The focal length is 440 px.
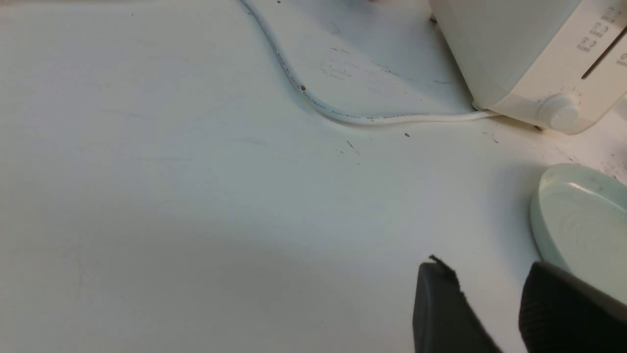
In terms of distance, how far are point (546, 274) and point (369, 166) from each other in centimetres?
20.6

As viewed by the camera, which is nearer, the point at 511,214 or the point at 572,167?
the point at 511,214

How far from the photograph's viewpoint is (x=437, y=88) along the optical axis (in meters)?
0.426

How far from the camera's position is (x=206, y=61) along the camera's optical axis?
314 millimetres

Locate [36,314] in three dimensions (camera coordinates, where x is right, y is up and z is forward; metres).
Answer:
(-0.106, -0.050, 0.169)

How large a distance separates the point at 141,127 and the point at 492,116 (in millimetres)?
326

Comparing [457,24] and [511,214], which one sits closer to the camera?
[511,214]

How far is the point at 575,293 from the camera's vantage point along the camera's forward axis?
9.9 cm

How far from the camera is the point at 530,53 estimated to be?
14.03 inches

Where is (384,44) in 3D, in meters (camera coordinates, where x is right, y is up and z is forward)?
(0.069, 0.138, 0.445)

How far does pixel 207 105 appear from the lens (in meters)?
0.284

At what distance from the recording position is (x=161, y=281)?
19.7 cm

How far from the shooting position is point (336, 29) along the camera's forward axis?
425 mm

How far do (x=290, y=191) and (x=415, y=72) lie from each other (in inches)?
9.10

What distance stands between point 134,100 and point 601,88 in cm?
37.2

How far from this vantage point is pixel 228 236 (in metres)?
0.226

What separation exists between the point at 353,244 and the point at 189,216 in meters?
0.093

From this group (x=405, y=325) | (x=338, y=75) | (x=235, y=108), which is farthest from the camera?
(x=338, y=75)

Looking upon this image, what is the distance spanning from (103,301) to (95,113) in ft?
0.370

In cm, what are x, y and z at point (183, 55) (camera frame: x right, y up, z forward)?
(-9.2, 8.8, 30.8)

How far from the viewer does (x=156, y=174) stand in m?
0.233

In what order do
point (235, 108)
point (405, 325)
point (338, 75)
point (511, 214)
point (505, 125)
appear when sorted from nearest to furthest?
point (405, 325) → point (235, 108) → point (511, 214) → point (338, 75) → point (505, 125)

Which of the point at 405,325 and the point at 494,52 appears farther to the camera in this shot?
the point at 494,52
